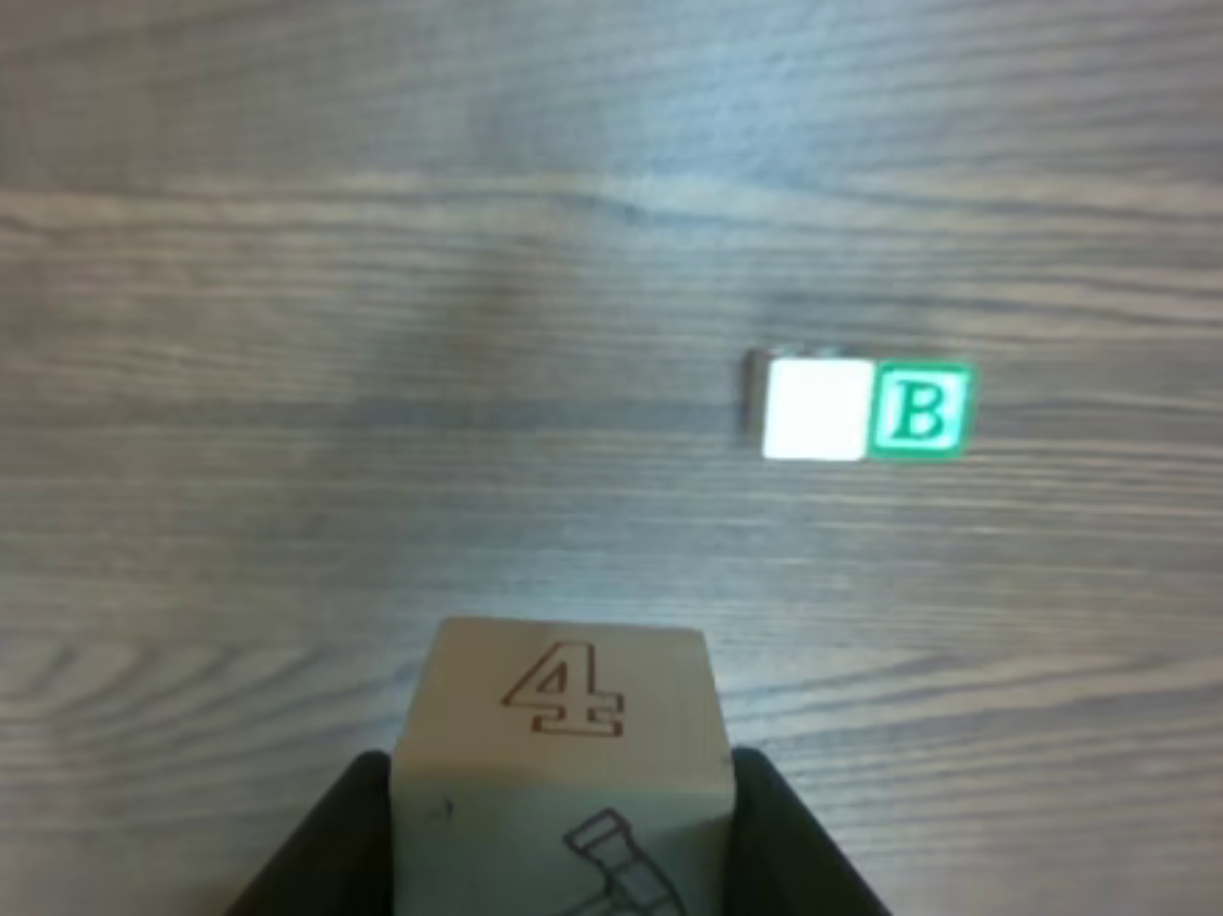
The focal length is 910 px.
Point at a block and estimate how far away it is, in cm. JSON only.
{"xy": [565, 769], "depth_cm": 8.0}
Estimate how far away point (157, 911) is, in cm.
36.4
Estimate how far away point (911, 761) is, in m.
0.335
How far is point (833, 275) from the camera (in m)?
0.292
